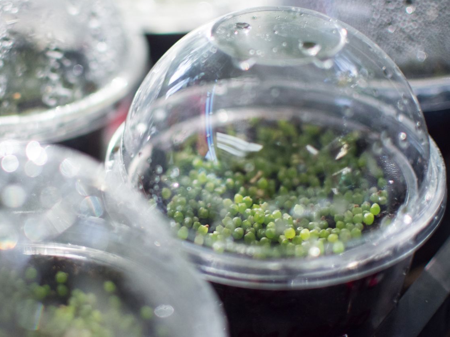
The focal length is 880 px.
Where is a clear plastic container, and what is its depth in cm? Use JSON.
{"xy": [285, 168], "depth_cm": 27.5}
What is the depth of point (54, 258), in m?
0.234
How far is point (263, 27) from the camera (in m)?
0.264
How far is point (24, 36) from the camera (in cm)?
30.9
